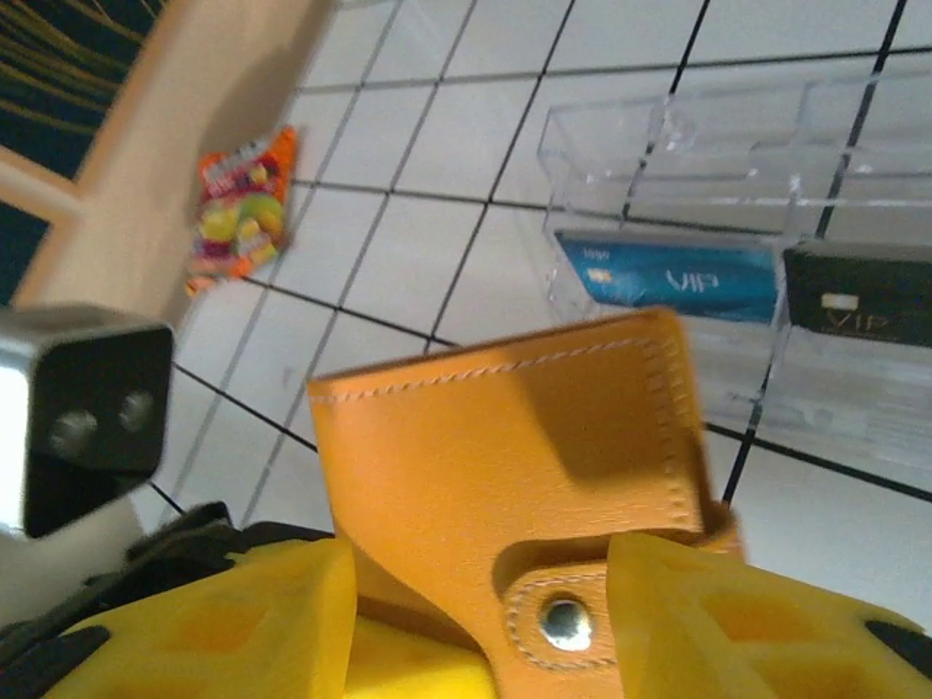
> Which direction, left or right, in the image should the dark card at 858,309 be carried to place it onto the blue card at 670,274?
left
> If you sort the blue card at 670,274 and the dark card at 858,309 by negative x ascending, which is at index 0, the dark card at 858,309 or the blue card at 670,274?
the dark card
